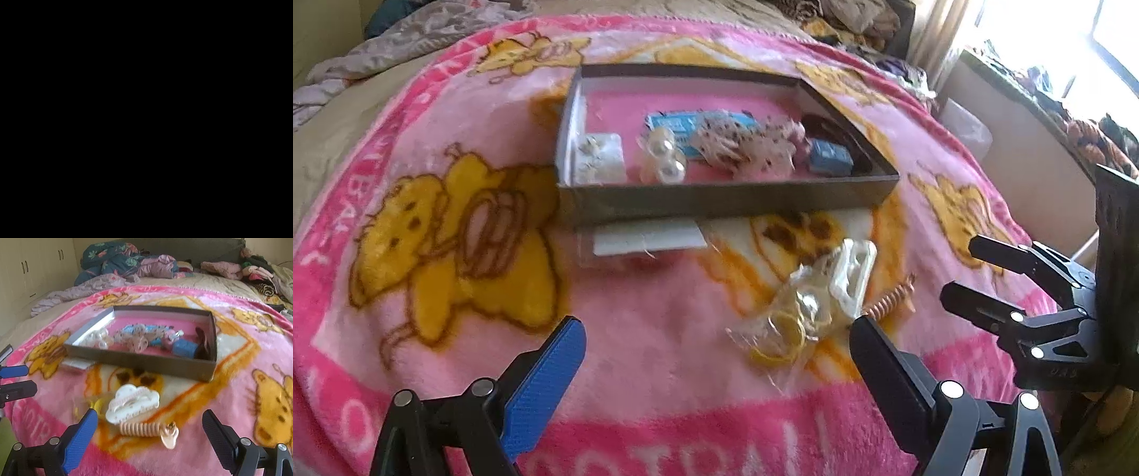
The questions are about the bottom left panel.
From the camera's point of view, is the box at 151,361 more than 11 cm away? Yes.
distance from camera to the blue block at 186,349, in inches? Looks like 9.6 in.
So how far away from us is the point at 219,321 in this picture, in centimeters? Roughly 37.7 cm from the viewpoint.
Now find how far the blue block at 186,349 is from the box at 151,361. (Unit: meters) Roughly 0.065 m in a straight line.
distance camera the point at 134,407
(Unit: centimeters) The depth is 18.0 cm.
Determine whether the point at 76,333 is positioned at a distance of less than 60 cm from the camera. Yes.
